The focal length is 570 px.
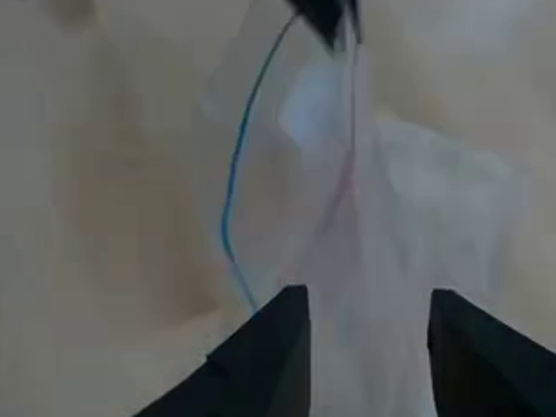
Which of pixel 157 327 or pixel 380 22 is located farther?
pixel 380 22

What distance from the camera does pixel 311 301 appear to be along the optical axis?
247 mm

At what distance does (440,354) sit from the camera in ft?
0.287

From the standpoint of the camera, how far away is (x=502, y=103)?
1.041 ft

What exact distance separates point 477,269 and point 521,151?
8.0 centimetres

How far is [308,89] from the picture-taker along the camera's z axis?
294 mm

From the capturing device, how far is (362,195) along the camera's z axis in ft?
0.900

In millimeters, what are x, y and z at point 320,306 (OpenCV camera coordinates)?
(19, 42, 246)

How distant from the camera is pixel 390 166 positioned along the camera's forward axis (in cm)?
28.4

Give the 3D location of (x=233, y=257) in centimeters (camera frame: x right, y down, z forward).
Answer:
(-1.9, 2.1, 24.9)

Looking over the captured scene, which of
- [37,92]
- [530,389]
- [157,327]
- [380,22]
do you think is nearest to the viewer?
[530,389]

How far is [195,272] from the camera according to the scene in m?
0.243

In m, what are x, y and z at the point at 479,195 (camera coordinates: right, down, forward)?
(0.103, -0.007, 0.288)

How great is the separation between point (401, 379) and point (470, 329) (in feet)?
0.558

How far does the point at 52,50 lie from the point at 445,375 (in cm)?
25.2

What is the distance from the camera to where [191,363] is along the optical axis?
227 millimetres

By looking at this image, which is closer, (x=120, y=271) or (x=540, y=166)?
(x=120, y=271)

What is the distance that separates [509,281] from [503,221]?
32 mm

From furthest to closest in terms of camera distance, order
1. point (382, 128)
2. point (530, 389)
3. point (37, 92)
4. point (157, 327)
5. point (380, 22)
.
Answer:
point (380, 22) → point (382, 128) → point (37, 92) → point (157, 327) → point (530, 389)

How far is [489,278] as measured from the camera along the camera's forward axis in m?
0.268

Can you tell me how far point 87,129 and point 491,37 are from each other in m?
0.236

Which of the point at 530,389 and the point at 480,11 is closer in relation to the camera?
the point at 530,389

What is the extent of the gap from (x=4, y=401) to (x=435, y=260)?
0.187 metres
